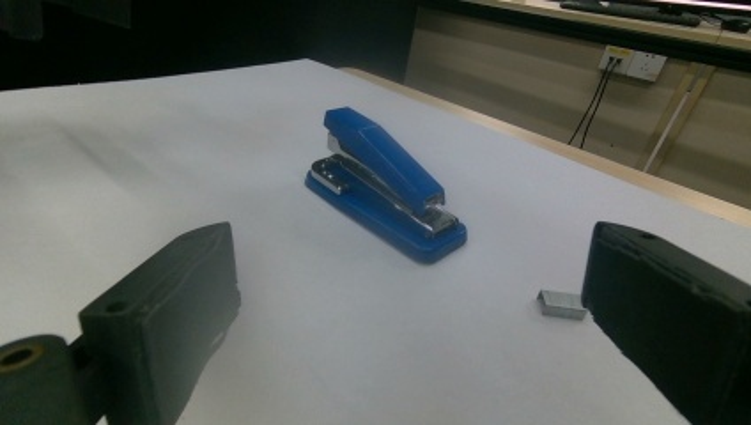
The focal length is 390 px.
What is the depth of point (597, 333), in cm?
21.0
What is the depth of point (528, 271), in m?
0.249
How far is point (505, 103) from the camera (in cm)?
149.0
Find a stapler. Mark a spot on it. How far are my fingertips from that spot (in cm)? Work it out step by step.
Where the fingertips would meet: pixel (405, 234), depth ≈ 11.2 cm
Stapler: pixel (371, 181), depth ≈ 28.2 cm
Ahead = object depth - fingertip depth = 28.2 - 11.2 = 17.0 cm
Right of the fingertips ≈ -1.2 cm
Down from the fingertips ≈ -2.9 cm
Distance = sqrt(ahead^2 + right^2 + down^2) = sqrt(17.0^2 + (-1.2)^2 + (-2.9)^2) = 17.3 cm
